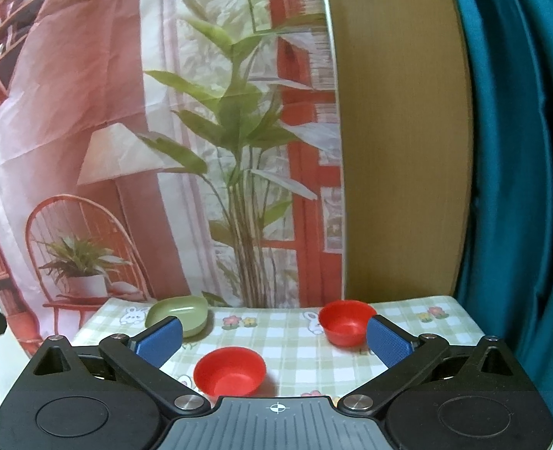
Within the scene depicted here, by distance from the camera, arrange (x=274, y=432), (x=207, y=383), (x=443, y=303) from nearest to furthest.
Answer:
1. (x=274, y=432)
2. (x=207, y=383)
3. (x=443, y=303)

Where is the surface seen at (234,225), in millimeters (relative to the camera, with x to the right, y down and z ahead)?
(-91, 1, 628)

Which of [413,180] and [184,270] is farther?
[184,270]

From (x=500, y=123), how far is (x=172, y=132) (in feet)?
2.245

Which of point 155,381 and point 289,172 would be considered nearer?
point 155,381

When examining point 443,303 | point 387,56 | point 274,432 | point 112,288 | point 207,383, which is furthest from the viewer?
point 112,288

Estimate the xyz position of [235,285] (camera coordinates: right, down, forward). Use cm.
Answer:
(-10.1, 14.7, 69.4)

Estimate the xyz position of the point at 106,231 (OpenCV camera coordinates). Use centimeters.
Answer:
(-42.6, 0.8, 63.5)

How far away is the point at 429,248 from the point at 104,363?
684mm

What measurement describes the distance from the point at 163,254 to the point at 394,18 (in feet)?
2.538

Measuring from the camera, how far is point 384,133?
21.79 inches

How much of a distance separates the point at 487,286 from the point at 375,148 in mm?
406

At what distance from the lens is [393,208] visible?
1.969 ft

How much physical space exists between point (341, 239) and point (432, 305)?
0.278 m

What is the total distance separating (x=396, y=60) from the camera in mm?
500

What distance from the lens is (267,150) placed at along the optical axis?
565 millimetres

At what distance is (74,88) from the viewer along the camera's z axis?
0.494 m

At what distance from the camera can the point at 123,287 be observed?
0.718m

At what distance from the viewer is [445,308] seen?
576 millimetres

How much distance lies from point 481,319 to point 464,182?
325 millimetres

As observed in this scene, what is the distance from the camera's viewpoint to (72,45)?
1.493ft

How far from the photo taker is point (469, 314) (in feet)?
1.892

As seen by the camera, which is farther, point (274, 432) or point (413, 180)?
point (413, 180)
